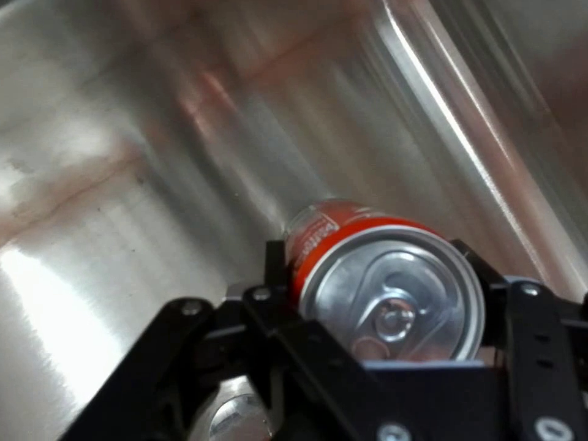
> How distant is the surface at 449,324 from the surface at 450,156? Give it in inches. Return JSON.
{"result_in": 3.9}
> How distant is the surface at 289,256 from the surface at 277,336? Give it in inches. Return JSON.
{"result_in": 2.5}
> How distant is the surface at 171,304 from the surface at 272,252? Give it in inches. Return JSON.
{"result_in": 1.8}
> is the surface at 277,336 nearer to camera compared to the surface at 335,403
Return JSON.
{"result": false}
